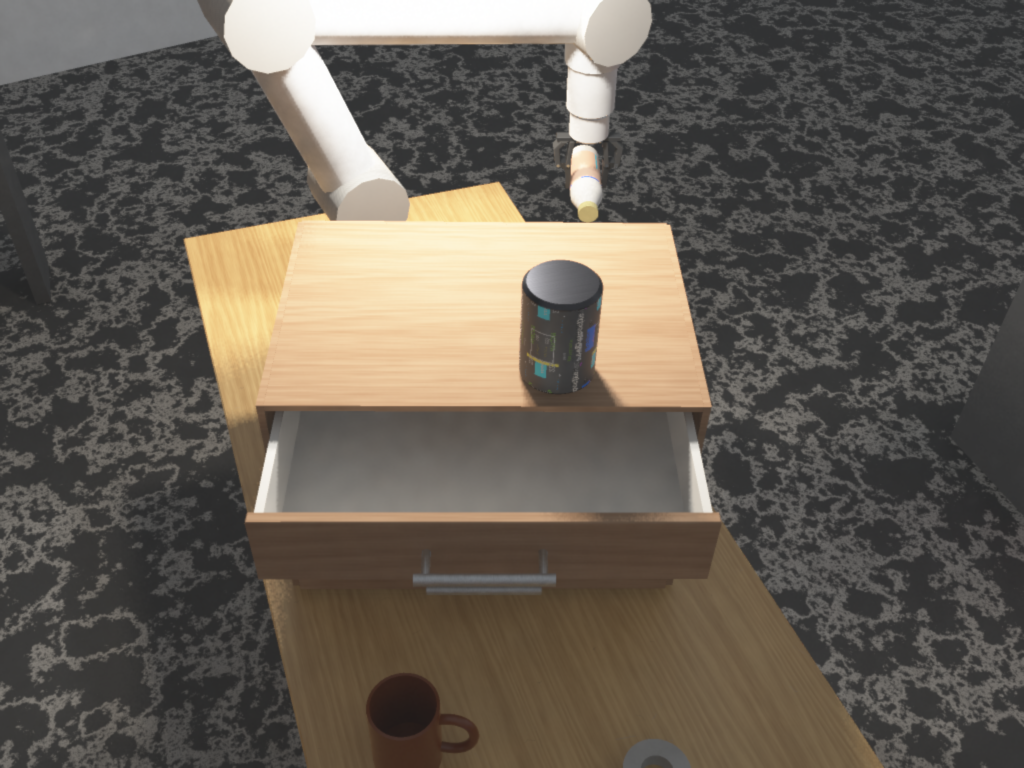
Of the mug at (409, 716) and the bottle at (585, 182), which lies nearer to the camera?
the mug

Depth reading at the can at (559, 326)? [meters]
roughly 0.91 m

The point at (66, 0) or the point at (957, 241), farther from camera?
the point at (66, 0)

